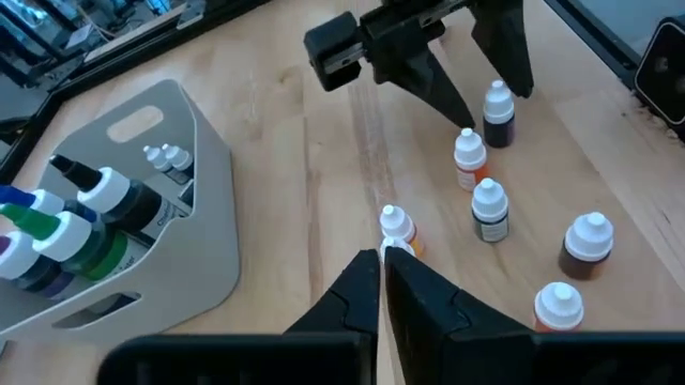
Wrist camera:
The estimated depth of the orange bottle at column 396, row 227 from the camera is 18.7 cm.
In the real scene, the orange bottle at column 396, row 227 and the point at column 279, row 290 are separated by 10.4 cm, point to point.
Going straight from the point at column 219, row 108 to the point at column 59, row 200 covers 20.7 cm.
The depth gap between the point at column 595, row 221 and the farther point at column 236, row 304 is 10.5 cm.
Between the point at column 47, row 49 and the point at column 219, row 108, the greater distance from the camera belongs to the point at column 47, row 49.
